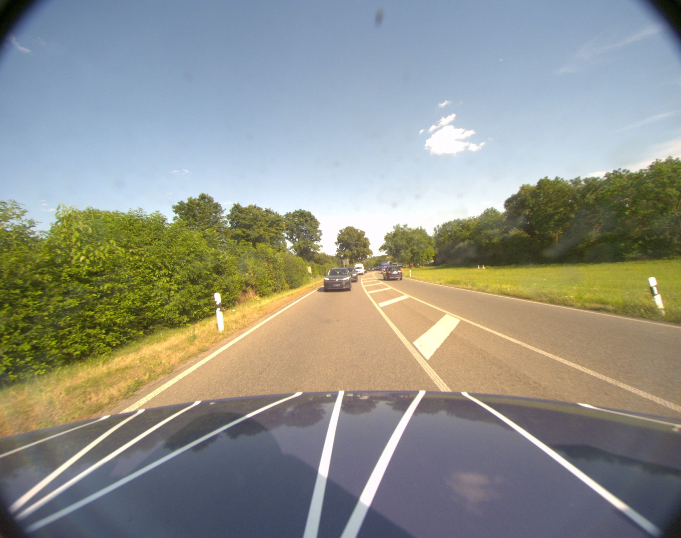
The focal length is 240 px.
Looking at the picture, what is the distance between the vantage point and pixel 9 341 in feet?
12.5

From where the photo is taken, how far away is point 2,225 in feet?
13.9

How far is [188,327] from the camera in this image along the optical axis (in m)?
7.78

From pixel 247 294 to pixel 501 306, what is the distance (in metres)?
12.4

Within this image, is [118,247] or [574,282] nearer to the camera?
[118,247]

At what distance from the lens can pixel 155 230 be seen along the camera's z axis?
6.82m

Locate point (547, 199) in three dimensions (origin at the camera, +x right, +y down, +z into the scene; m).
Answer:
(46.00, -16.12, 53.41)

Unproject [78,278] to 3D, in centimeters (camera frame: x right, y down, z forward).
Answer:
(-521, 14, 472)

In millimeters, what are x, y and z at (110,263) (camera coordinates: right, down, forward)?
(-5573, -204, 5758)

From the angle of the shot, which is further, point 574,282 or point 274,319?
point 574,282

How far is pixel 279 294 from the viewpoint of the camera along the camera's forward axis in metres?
17.2

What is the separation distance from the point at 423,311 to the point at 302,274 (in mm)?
16352

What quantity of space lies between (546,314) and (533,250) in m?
56.4

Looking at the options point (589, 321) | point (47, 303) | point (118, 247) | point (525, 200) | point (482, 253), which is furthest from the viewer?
point (482, 253)

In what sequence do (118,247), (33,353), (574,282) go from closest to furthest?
(33,353) < (118,247) < (574,282)

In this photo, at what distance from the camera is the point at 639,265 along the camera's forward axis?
26.3 m

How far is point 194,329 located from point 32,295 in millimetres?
3899

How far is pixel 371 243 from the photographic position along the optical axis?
76.8 meters

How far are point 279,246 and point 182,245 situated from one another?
49.9 metres

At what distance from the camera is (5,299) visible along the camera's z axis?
12.7 ft

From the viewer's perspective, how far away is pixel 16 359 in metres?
3.56

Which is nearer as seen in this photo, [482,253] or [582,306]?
[582,306]

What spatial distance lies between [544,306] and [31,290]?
13.5m
